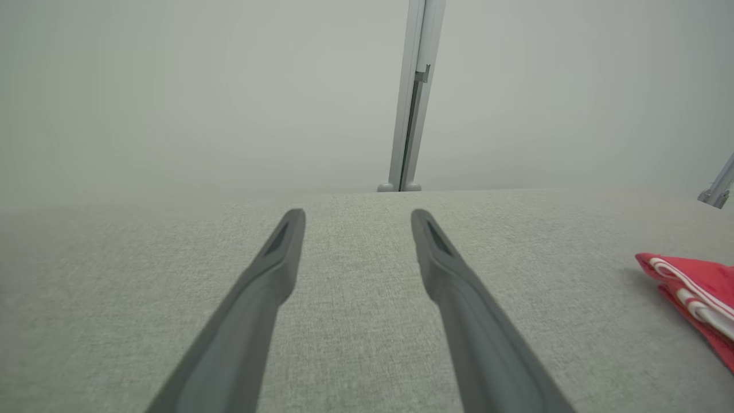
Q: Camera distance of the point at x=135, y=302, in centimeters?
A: approx. 18.5cm
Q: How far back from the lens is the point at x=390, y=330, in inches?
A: approx. 6.9in
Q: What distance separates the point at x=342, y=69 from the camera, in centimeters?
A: approx. 53.8cm
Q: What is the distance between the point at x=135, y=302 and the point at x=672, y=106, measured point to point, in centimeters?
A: approx. 114.2cm
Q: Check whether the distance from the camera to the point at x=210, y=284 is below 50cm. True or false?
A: true
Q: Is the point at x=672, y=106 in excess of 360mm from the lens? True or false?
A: true
